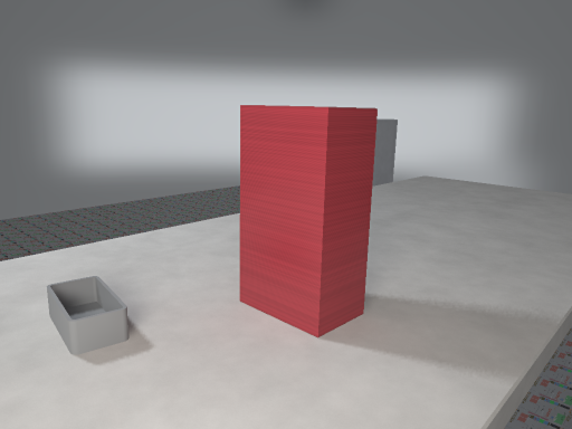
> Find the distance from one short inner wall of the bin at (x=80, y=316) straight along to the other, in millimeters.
89 millimetres.
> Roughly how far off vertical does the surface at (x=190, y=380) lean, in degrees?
90 degrees.
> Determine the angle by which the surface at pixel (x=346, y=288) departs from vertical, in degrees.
0 degrees.
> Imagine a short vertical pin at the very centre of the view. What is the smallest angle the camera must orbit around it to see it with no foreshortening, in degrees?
13 degrees.
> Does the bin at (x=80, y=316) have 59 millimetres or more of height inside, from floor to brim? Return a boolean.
False
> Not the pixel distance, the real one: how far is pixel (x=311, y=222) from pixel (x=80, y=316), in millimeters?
240 millimetres.
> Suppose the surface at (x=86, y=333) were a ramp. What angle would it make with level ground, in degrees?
90 degrees.
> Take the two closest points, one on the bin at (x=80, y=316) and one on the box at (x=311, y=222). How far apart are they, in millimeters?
122 millimetres.
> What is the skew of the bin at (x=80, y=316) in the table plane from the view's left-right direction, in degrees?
53 degrees.
